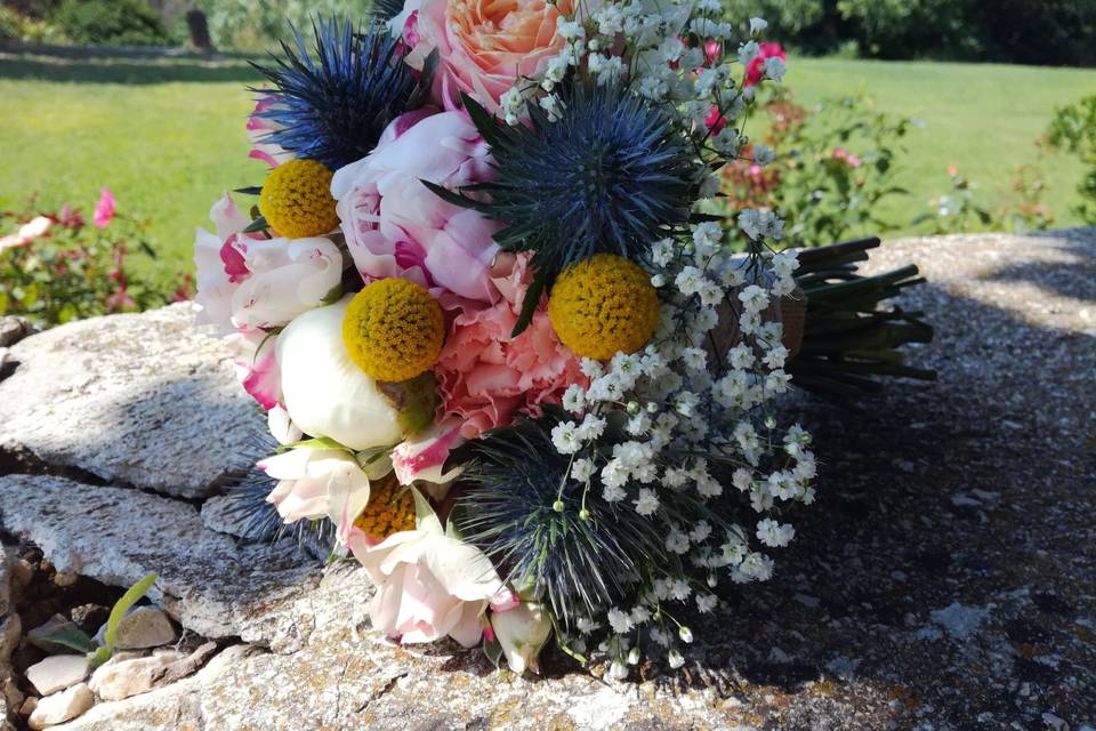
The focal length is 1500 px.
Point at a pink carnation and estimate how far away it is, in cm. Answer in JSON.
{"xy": [502, 360], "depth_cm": 46.0}
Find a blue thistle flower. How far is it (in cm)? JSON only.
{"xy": [586, 179], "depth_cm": 43.1}
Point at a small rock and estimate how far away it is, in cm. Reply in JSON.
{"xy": [130, 675], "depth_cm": 50.2}
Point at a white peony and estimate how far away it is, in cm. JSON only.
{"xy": [332, 384], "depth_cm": 45.5}
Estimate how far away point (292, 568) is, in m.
0.546
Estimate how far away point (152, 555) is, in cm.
53.9
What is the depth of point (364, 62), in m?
0.486
